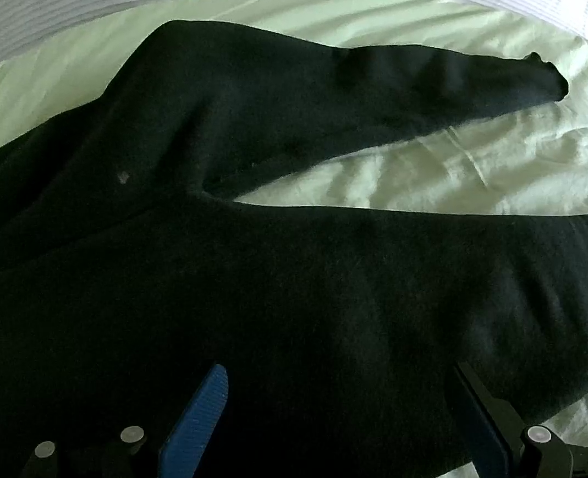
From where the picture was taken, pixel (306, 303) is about 17cm away.
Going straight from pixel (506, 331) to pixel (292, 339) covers 12cm.
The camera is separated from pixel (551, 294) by 17cm.
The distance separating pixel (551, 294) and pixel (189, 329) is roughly 22cm.
